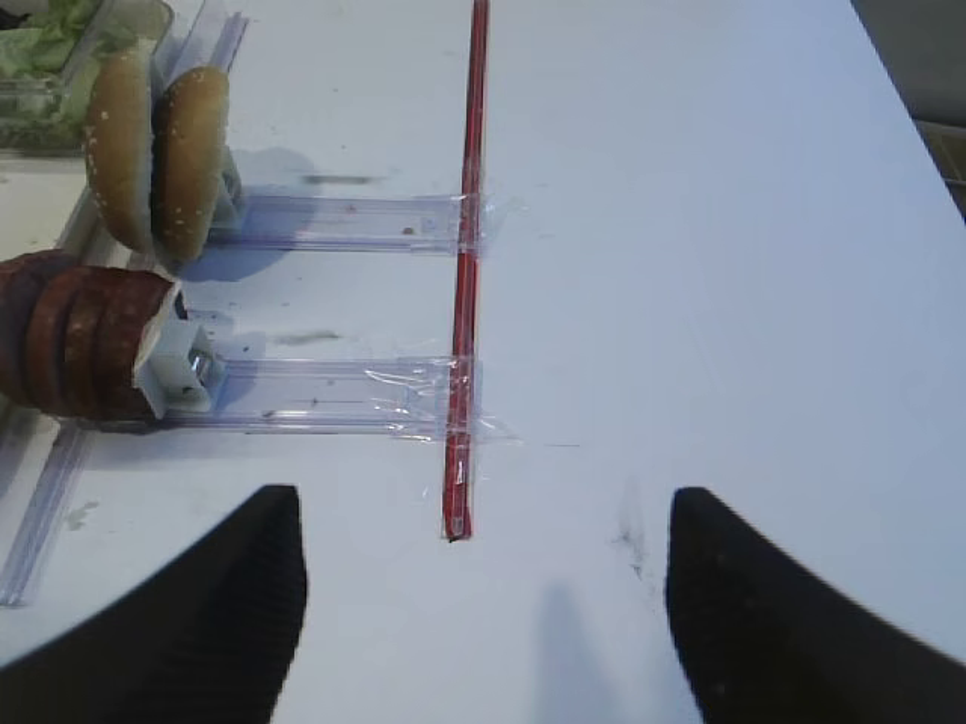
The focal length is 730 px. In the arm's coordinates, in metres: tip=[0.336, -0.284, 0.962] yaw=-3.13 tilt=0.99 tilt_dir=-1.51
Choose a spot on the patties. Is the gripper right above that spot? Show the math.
Patties: pixel (85, 340)
Going straight down, the gripper lands at: (518, 712)
Gap right in the image ~ -0.160 m
Gap up in the image ~ 0.121 m
Image right, in the arm's axes = (cos(yaw), sin(yaw)) = (cos(-3.13), sin(-3.13)) = (-1.000, -0.012)
Image up, in the arm's axes = (-sin(yaw), cos(yaw)) = (0.012, -1.000)
Move = gap right * image right + gap up * image up = -0.160 * (-1.000, -0.012) + 0.121 * (0.012, -1.000) = (0.161, -0.119) m
New position = tip + move = (0.336, -0.284) + (0.161, -0.119) = (0.497, -0.403) m
Length of the move = sqrt(0.161**2 + (-0.119)**2) = 0.200 m
Lined up (within 0.02 m)? 0.200 >= 0.02, so no
